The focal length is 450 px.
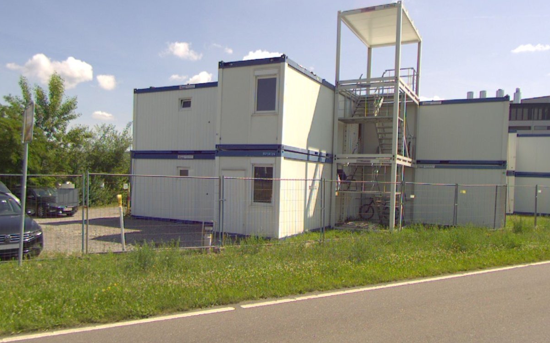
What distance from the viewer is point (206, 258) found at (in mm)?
8855

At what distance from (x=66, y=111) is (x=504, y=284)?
89.8 feet

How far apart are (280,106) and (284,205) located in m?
3.07

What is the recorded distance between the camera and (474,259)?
947 cm

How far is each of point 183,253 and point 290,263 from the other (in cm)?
264

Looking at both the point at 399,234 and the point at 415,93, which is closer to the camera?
the point at 399,234

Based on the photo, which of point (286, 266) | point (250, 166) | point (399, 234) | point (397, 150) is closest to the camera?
point (286, 266)

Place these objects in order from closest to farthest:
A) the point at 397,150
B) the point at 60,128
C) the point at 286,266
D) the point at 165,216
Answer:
the point at 286,266, the point at 165,216, the point at 397,150, the point at 60,128

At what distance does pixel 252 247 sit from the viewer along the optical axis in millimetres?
10343

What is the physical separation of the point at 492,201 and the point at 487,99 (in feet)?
14.0

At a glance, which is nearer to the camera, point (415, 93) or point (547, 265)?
point (547, 265)

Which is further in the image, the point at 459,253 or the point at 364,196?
the point at 364,196

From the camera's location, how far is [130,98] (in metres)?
19.9

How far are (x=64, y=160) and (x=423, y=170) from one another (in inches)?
818

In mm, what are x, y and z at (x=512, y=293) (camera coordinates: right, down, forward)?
(3386, 1691, 6769)

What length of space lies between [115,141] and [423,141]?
2012cm

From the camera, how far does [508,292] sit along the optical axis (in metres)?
6.76

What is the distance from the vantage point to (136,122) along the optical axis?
1979 centimetres

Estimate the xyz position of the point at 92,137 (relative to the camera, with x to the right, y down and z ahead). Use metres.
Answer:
(-13.54, -2.45, 32.49)

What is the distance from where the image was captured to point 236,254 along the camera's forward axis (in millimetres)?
9384

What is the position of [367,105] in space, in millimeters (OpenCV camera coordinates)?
(4496, -3112, 22909)

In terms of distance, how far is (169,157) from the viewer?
1891 centimetres

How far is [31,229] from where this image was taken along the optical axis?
10237 mm
